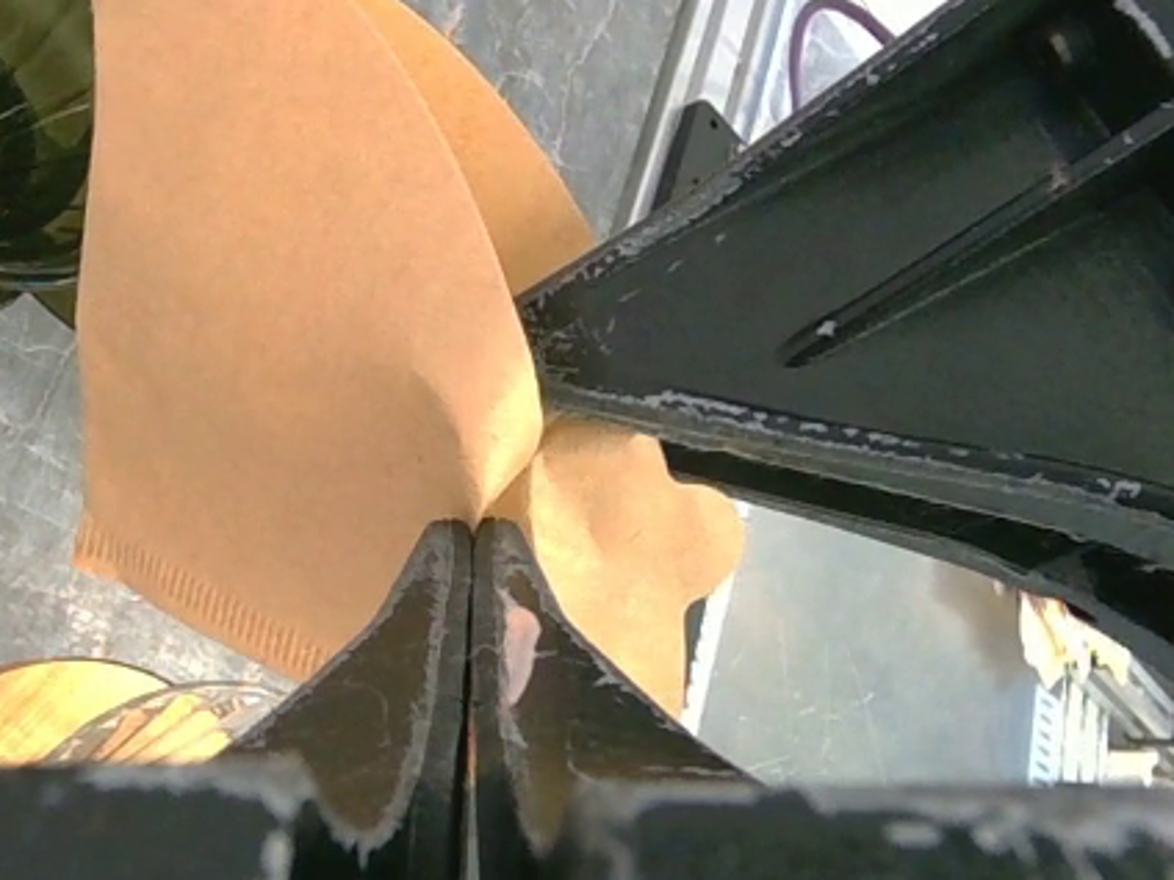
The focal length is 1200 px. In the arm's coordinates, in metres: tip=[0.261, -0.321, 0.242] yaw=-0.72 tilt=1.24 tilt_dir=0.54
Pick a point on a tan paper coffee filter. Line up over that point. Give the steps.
Tan paper coffee filter: at (325, 197)
Going straight down, the gripper lands at: (328, 564)
Offset right in the picture ≈ -0.021 m
Offset up in the picture ≈ 0.042 m
Picture right, in the arm's axes = (cos(yaw), sin(yaw)) = (cos(-0.72), sin(-0.72)) = (0.752, -0.659)
Picture up, in the arm's axes = (-sin(yaw), cos(yaw)) = (0.659, 0.752)
Move = offset right × picture right + offset up × picture up = -0.021 × (0.752, -0.659) + 0.042 × (0.659, 0.752) = (0.012, 0.045) m
Goal = tip + move = (0.261, -0.321) + (0.012, 0.045) = (0.273, -0.276) m
Distance to move = √(0.012² + 0.045²) = 0.047 m
Lined up before the move (within 0.02 m)? 0.047 ≥ 0.02, so no
